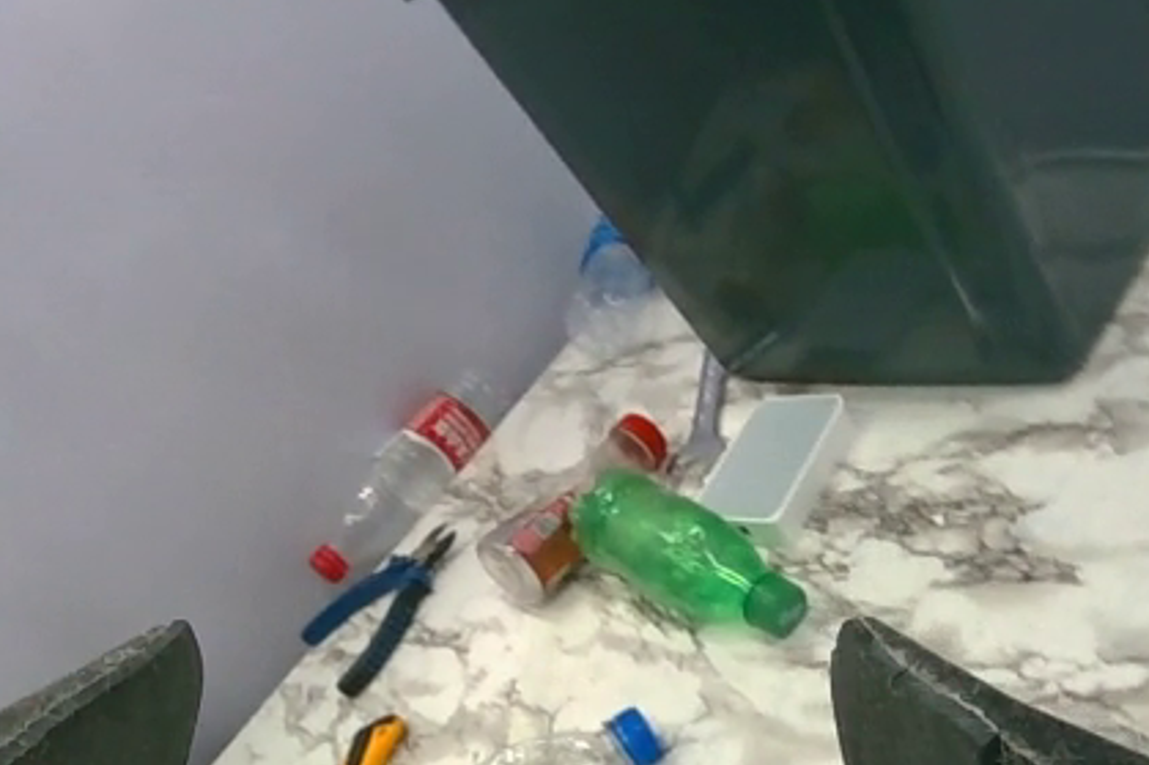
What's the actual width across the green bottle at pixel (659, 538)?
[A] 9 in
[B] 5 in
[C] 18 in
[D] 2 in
[D]
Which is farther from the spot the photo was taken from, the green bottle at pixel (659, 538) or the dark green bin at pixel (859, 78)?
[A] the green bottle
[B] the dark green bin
[A]
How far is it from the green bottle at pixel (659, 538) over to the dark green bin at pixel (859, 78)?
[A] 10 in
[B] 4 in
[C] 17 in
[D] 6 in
[A]
